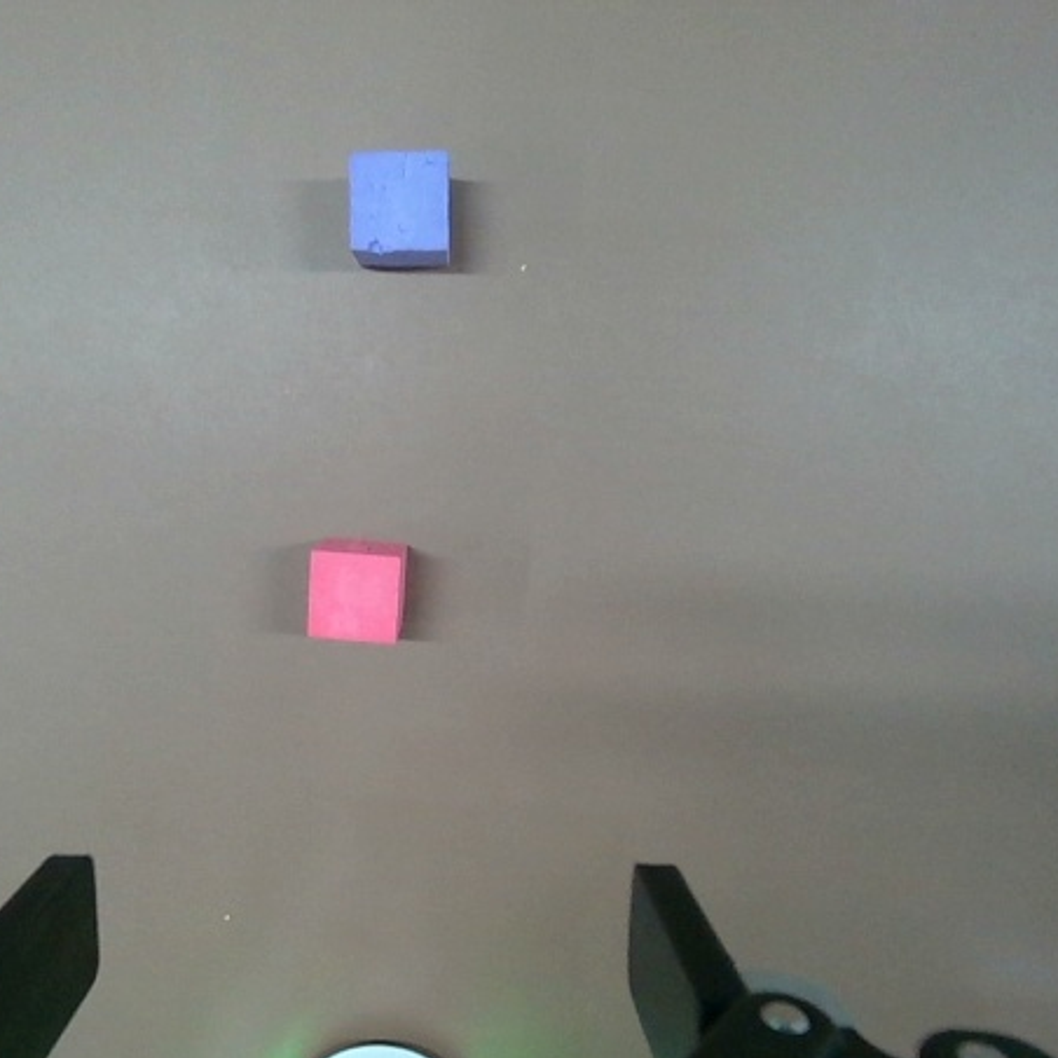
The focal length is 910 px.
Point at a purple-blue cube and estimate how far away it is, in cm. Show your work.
Location: (401, 188)
Edges: (398, 153), (401, 268)
Size in pixels = sqrt((401 - 398)**2 + (268 - 153)**2) = 115 px
True size ~ 6.8 cm
Depth = focal length * true size / size in pixels = 910 * 6.8 / 115 = 53.8 cm
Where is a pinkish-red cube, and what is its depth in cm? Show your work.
Location: (354, 574)
Edges: (351, 641), (360, 540)
Size in pixels = sqrt((360 - 351)**2 + (641 - 540)**2) = 101 px
True size ~ 6.7 cm
Depth = focal length * true size / size in pixels = 910 * 6.7 / 101 = 60.4 cm
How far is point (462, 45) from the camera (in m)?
0.598
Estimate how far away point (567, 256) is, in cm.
61.7
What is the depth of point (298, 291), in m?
0.628
